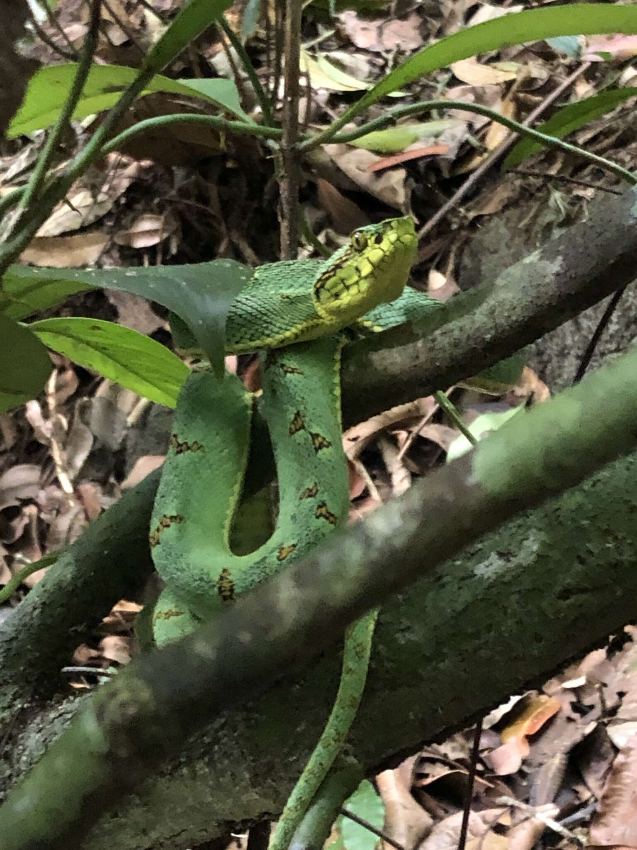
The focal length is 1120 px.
What's the camera's distance to point [360, 594]? I need it in cm.
Answer: ~24.7cm
How far apart are the green leaf at [169, 291] and point [360, 594] in real space, point to point? I need it in cm.
Answer: ~14.3cm
Find the distance between the green leaf at [169, 291] and the camera. I need it in cm.
Answer: ~35.1cm
